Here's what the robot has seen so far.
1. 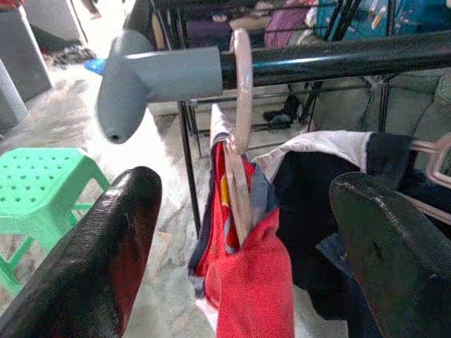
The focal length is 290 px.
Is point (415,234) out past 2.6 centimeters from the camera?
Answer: yes
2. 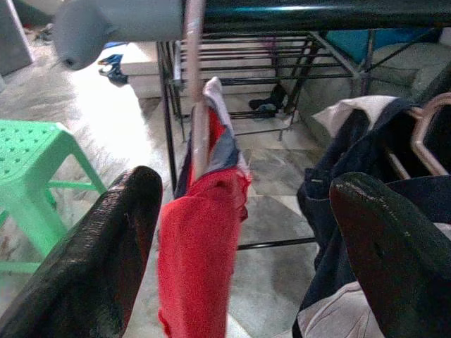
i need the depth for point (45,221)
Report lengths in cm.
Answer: ~65.2 centimeters
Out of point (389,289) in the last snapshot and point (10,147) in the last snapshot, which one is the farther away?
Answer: point (10,147) in the last snapshot
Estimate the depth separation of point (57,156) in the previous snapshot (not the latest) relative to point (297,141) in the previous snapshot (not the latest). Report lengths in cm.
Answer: ~40.8 centimeters
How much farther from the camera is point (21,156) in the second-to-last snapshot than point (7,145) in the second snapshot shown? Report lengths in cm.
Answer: 10.6 centimeters
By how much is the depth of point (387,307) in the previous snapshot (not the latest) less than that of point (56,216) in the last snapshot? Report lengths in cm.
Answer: 61.7 centimeters
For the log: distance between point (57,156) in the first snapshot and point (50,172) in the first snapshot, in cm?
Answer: ~7.0 centimeters
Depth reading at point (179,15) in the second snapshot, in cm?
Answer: ~12.9 centimeters
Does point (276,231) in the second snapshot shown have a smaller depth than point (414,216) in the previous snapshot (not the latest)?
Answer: no
